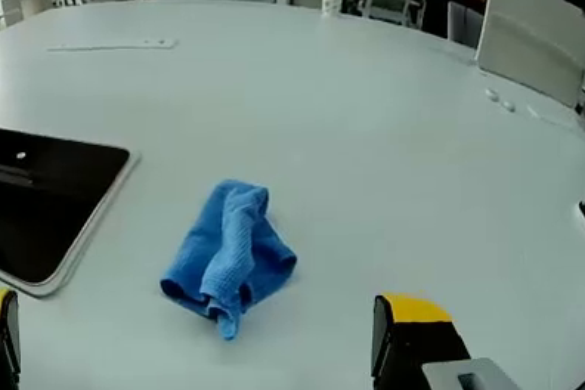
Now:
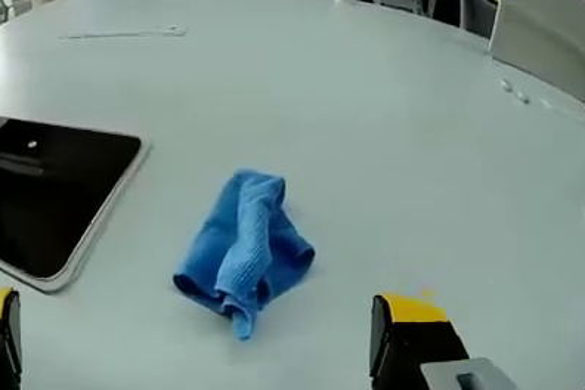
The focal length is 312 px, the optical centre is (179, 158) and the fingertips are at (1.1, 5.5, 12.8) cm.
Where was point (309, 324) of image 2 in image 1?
[293, 326]
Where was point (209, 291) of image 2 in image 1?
[194, 295]
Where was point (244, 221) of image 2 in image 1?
[228, 229]
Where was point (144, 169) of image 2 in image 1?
[132, 179]
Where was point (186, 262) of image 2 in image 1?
[173, 268]
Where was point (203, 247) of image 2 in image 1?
[188, 254]
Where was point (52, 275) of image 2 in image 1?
[43, 280]
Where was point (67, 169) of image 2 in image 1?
[56, 179]
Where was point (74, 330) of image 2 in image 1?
[65, 332]
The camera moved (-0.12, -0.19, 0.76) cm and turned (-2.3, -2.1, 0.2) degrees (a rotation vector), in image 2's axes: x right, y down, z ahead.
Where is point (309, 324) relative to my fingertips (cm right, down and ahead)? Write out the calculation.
Same point in image 1: (293, 326)
Lens distortion: large, but it has little effect on this depth
With the camera's turn undone = (293, 326) rotated by (2.3, 2.1, -0.2) degrees = (304, 312)
Shift in y = 312 - 324 = -12 px
Pixels from centre = 312 - 158 = 154 px
Depth = (focal length * move down - pixels from centre * move ahead) / shift = (312 * (-0.19) - 154 * 0.76) / (-12) = (-59.28 - 117.04) / (-12) = -176.32 / (-12) = 14.7 cm
Right of the camera ~ 7.4 cm
Down from the camera ~ 9.4 cm
Offset = (right, down, depth) - fingertips = (7.4, 9.4, 14.7) - (1.1, 5.5, 12.8) = (6.3, 3.9, 1.9) cm
Between the fingers? no
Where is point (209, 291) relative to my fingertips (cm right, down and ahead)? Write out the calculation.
Same point in image 1: (194, 295)
Lens distortion: small
With the camera's turn undone = (194, 295) rotated by (2.3, 2.1, -0.2) degrees = (206, 281)
Shift in y = 281 - 291 = -10 px
Pixels from centre = 281 - 158 = 123 px
Depth = (focal length * move down - pixels from centre * move ahead) / shift = (312 * (-0.19) - 123 * 0.76) / (-10) = (-59.28 - 93.48) / (-10) = -152.76 / (-10) = 15.3 cm
Right of the camera ~ 1.6 cm
Down from the camera ~ 7.0 cm
Offset = (right, down, depth) - fingertips = (1.6, 7.0, 15.3) - (1.1, 5.5, 12.8) = (0.5, 1.5, 2.5) cm
Between the fingers? no
